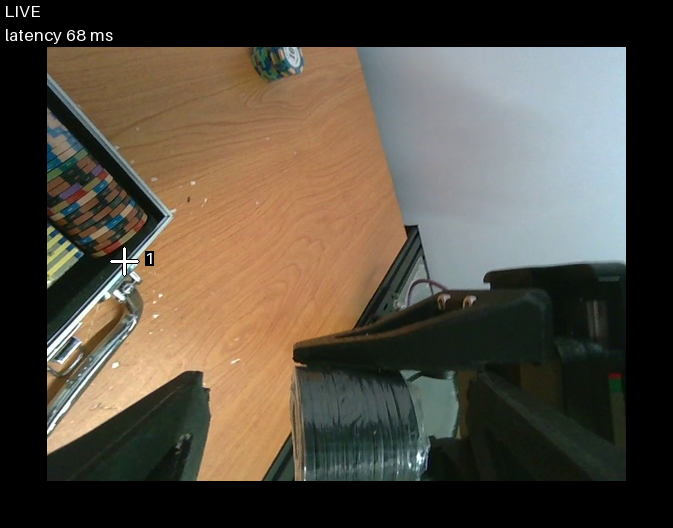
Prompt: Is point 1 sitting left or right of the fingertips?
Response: Left.

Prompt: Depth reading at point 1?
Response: 209 mm.

